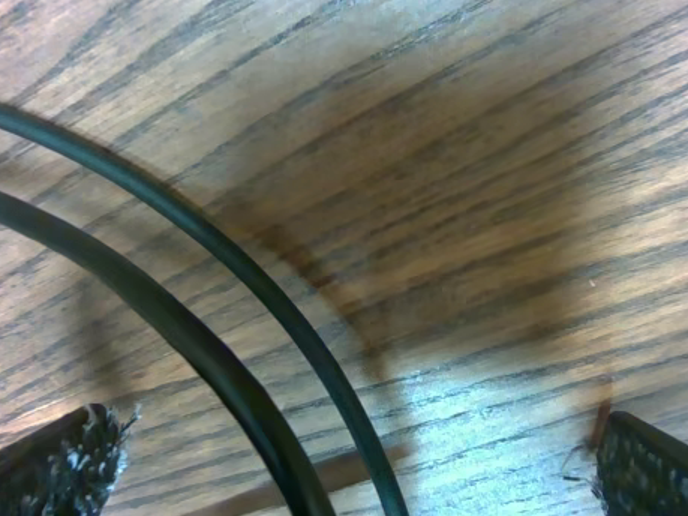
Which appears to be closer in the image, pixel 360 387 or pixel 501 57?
pixel 501 57

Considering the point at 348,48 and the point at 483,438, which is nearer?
the point at 348,48

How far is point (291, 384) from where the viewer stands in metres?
0.101

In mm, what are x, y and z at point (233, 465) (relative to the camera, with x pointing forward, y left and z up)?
(109, 24, -46)

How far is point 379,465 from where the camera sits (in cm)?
10.2

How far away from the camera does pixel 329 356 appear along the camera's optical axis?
9.7 cm

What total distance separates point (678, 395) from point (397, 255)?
62 mm

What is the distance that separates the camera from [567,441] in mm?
98

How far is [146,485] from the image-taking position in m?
0.113

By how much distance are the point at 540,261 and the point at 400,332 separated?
29 mm

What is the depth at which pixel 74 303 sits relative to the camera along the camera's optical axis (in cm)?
10.0

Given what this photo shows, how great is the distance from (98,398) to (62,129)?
56 mm

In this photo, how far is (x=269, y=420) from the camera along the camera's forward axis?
96 mm

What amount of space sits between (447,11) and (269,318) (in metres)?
0.063

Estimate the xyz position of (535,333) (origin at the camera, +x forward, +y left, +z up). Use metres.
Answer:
(0.092, -0.037, -0.015)

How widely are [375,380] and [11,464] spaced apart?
60 mm

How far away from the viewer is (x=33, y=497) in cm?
7.3

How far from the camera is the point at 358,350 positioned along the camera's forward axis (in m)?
0.097

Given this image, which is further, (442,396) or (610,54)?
(442,396)

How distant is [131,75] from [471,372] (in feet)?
0.273

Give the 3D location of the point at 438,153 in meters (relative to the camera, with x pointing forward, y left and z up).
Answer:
(0.084, -0.016, 0.018)
